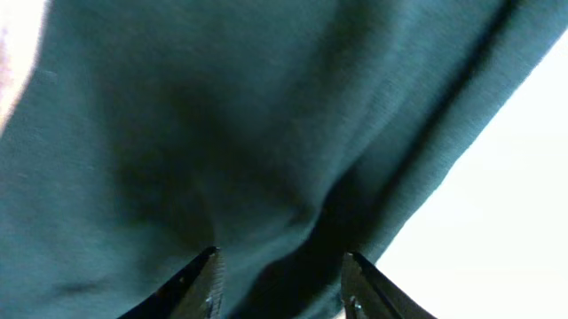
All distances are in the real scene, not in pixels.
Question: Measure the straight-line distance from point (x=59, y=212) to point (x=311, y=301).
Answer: Approximately 106 mm.

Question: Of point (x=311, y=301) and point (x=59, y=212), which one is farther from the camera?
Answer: Point (x=311, y=301).

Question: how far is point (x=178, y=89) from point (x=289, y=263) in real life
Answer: Approximately 83 mm.

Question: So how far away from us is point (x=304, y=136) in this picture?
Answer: Approximately 100 mm.

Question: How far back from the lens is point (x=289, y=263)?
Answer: Approximately 125 mm.

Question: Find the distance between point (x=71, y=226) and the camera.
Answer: Approximately 107 mm.

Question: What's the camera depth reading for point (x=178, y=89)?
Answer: Approximately 93 mm.

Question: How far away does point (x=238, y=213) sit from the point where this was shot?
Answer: Approximately 110 mm.

